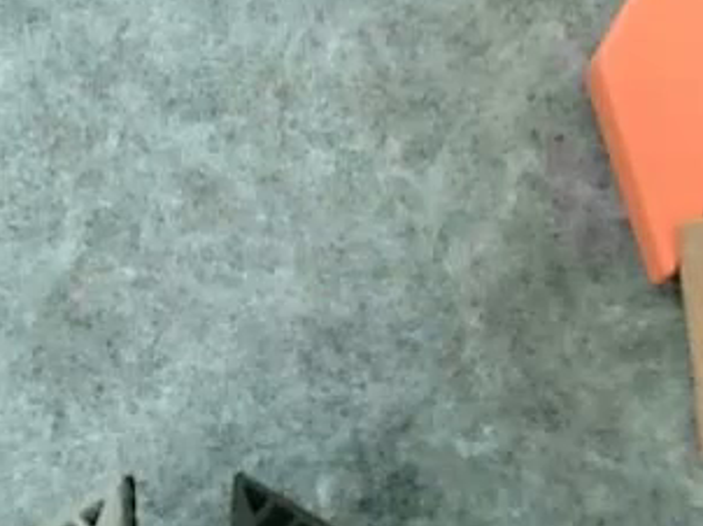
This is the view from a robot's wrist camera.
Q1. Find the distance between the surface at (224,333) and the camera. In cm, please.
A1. 17.0 cm.

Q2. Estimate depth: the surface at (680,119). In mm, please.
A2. 184 mm.

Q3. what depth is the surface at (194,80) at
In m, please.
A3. 0.179 m.

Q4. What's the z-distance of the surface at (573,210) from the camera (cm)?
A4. 18.2 cm.

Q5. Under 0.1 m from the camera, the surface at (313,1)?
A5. No.

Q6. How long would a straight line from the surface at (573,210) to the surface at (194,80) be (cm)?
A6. 6.7 cm.

